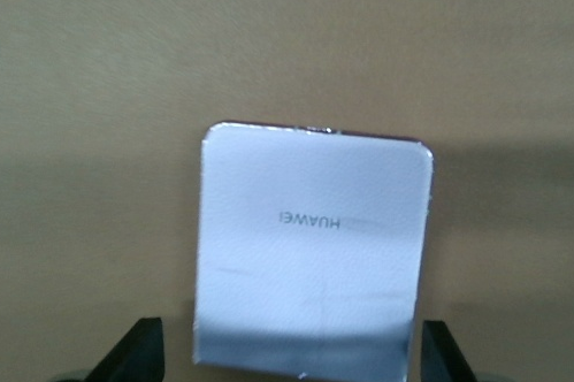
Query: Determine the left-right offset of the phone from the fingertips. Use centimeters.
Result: right 0.6 centimetres
